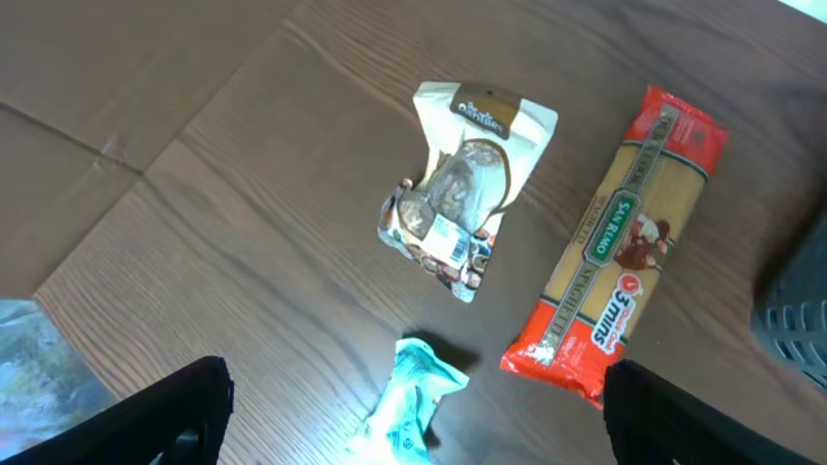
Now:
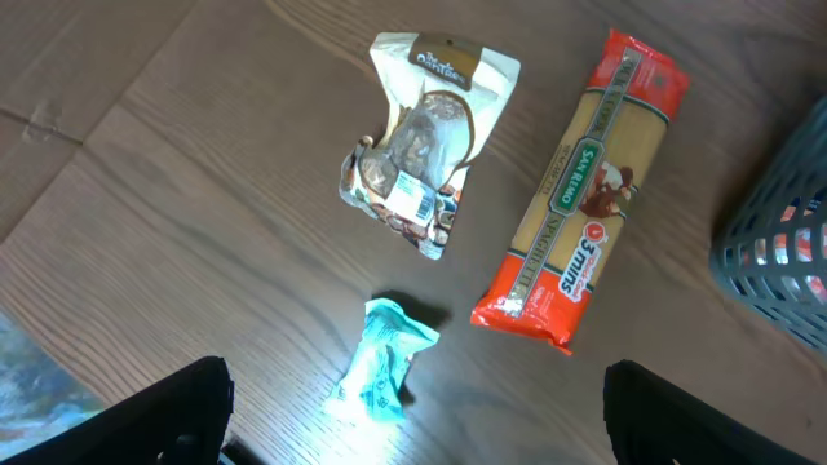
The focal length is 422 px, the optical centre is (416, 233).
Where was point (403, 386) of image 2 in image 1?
[429, 428]
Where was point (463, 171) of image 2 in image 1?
[498, 216]
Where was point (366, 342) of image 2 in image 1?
[395, 382]
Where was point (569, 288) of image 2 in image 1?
[602, 340]
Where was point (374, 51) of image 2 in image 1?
[417, 98]
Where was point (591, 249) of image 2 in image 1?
[625, 301]
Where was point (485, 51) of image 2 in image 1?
[524, 102]
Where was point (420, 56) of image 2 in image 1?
[461, 105]
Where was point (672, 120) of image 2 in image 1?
[711, 176]
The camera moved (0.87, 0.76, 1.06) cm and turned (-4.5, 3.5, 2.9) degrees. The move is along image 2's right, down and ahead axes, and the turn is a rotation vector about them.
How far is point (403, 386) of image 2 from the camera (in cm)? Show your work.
Match in image 1: (429, 428)
Lens distortion: small
With the camera's turn undone = (429, 428) rotated by (4.5, -3.5, -2.9) degrees = (412, 389)
Disparity in x = 412 - 403 = 9 px, too small to triangulate
Estimated depth ~ 41.4 cm
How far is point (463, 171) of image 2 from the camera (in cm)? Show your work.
Match in image 1: (498, 216)
Lens distortion: small
With the camera's turn undone = (498, 216) rotated by (4.5, -3.5, -2.9) degrees = (470, 179)
Disparity in y = 179 - 171 = 8 px, too small to triangulate
Estimated depth ~ 43.5 cm
